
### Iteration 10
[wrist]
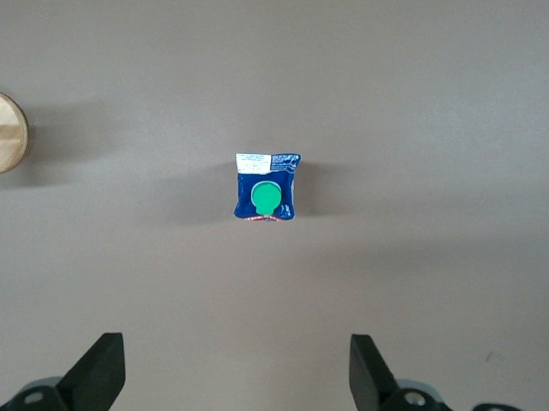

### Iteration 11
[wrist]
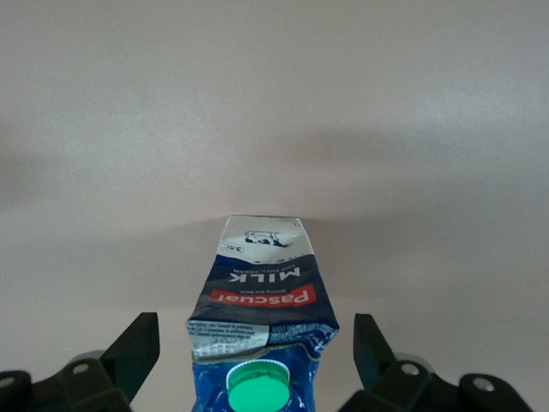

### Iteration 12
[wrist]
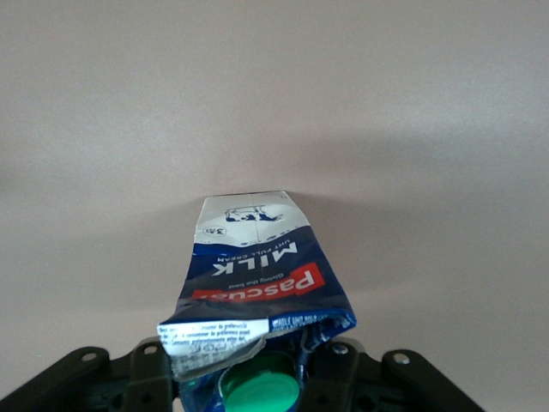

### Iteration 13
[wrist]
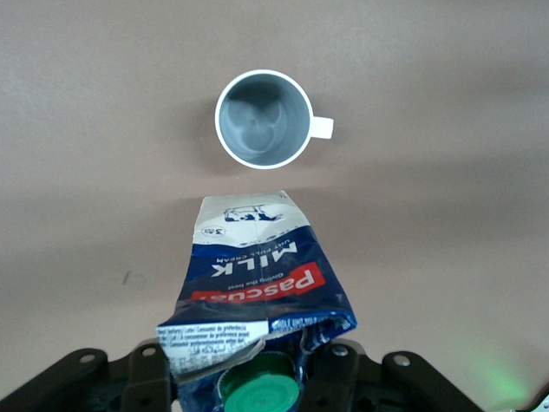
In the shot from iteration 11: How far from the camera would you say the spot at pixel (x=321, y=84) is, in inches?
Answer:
12.3
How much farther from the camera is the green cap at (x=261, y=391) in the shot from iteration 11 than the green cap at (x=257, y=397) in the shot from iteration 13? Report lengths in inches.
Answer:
1.3
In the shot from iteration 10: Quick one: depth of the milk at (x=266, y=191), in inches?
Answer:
16.3
